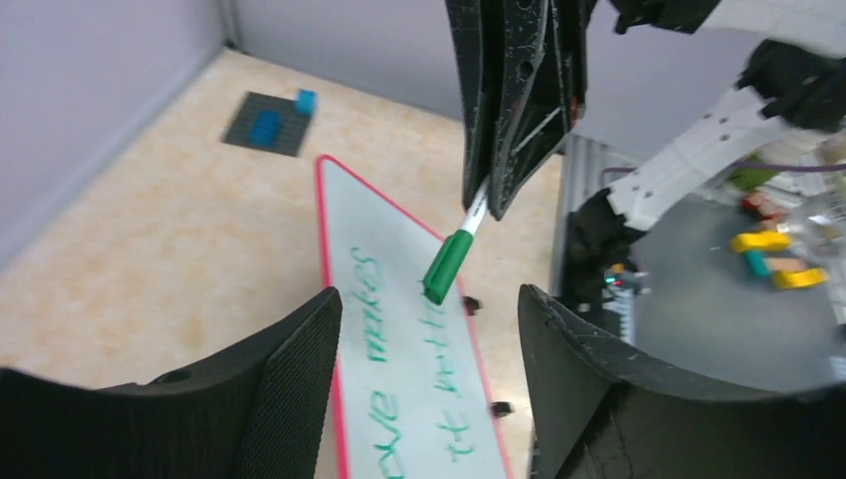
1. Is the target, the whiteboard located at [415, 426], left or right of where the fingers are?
left
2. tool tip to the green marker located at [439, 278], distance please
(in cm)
approx. 6.8cm
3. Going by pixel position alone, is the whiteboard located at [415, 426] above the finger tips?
no
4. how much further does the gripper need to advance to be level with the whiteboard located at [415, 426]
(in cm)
approx. 3.7cm
